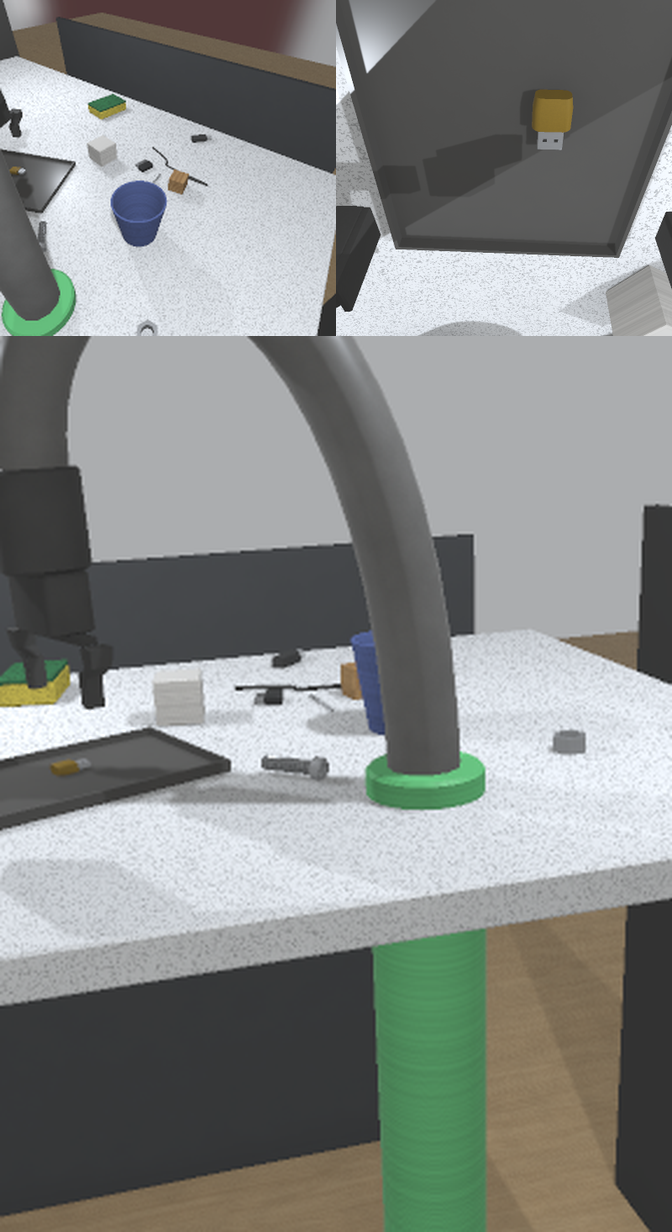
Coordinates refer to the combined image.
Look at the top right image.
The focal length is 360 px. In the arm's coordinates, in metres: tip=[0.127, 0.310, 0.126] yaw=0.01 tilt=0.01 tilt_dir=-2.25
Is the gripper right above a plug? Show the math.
Plug: pixel (552, 117)
Where the gripper would land: (522, 110)
Offset right in the picture ~ 0.014 m
Offset up in the picture ~ 0.003 m
Picture right, in the arm's axes = (cos(yaw), sin(yaw)) = (cos(0.01), sin(0.01)) = (1.000, 0.010)
Picture up, in the arm's axes = (-sin(yaw), cos(yaw)) = (-0.010, 1.000)
Move = offset right * picture right + offset up * picture up = 0.014 * (1.000, 0.010) + 0.003 * (-0.010, 1.000) = (0.014, 0.003) m
Target = tip + move = (0.127, 0.310) + (0.014, 0.003) = (0.141, 0.313) m
Length of the move = sqrt(0.014**2 + 0.003**2) = 0.014 m
Lined up (within 0.02 m)? 0.014 < 0.02, so yes
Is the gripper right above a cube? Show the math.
Cube: pixel (653, 319)
Where the gripper would land: (522, 110)
Offset right in the picture ~ 0.088 m
Offset up in the picture ~ -0.135 m
Picture right, in the arm's axes = (cos(yaw), sin(yaw)) = (cos(0.01), sin(0.01)) = (1.000, 0.010)
Picture up, in the arm's axes = (-sin(yaw), cos(yaw)) = (-0.010, 1.000)
Move = offset right * picture right + offset up * picture up = 0.088 * (1.000, 0.010) + (-0.135) * (-0.010, 1.000) = (0.089, -0.134) m
Target = tip + move = (0.127, 0.310) + (0.089, -0.134) = (0.216, 0.176) m
Length of the move = sqrt(0.089**2 + (-0.134)**2) = 0.161 m
Lined up (within 0.02 m)? 0.161 >= 0.02, so no
